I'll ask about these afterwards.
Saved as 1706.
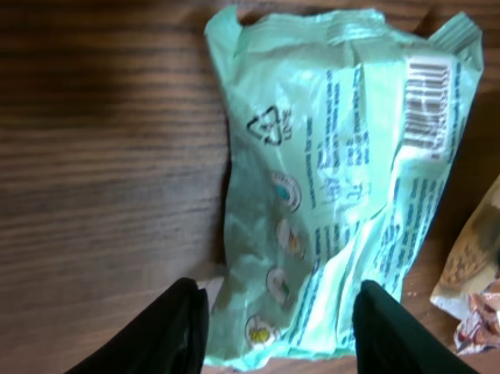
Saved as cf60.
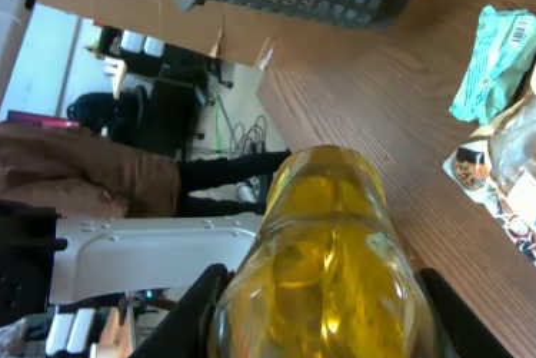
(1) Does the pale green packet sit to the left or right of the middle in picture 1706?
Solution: right
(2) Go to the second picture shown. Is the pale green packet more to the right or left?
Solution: right
